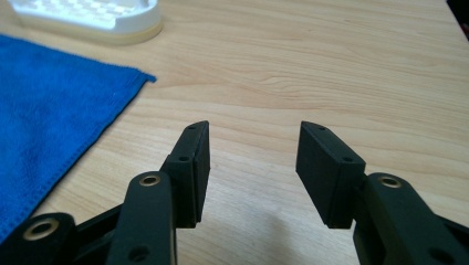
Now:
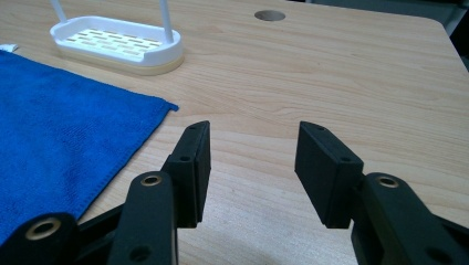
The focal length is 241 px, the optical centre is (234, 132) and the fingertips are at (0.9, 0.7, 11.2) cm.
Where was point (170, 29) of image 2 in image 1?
out of view
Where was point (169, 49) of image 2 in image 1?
[144, 14]
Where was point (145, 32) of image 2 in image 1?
out of view
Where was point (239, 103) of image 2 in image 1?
[223, 72]
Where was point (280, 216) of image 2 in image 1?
[268, 192]
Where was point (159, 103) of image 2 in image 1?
[134, 74]
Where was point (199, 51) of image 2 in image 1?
[179, 18]
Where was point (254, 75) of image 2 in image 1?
[240, 43]
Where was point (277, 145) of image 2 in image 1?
[264, 116]
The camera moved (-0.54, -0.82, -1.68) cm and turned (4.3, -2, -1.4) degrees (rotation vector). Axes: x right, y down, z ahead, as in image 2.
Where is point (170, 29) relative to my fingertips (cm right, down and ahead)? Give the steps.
Same point in image 1: out of view, so can't triangulate
Depth ≈ 24.5 cm
Right of the camera = (x - centre x) · depth / focal length = (170 - 234) · 24.5 / 241 = -6.5 cm
Down from the camera = (y - centre y) · depth / focal length = (29 - 132) · 24.5 / 241 = -10.5 cm
Offset = (right, down, depth) - fingertips = (-6.5, -10.5, 24.5) - (0.9, 0.7, 11.2) = (-7.4, -11.2, 13.3) cm
If I closed now, would that point be between the fingertips? no
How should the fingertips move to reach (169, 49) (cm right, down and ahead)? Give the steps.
Same point in image 1: (144, 14)
Lens distortion: small
Without the rotation = (144, 14) rotated by (-4.3, 2, 1.4) degrees = (159, 35)
Disparity in y = 35 - 49 = -14 px
Pixels from centre = 35 - 132 = -97 px
Depth = (focal length · move down - pixels from centre · move ahead) / disparity = (241 · (-0.82) - (-97) · (-1.68)) / (-14) = (-197.62 - 162.96) / (-14) = -360.58 / (-14) = 25.8 cm
Right of the camera = (x - centre x) · depth / focal length = (169 - 234) · 25.8 / 241 = -7.0 cm
Down from the camera = (y - centre y) · depth / focal length = (49 - 132) · 25.8 / 241 = -8.9 cm
Offset = (right, down, depth) - fingertips = (-7.0, -8.9, 25.8) - (0.9, 0.7, 11.2) = (-7.9, -9.6, 14.6) cm
If I closed now, would that point be between the fingertips? no
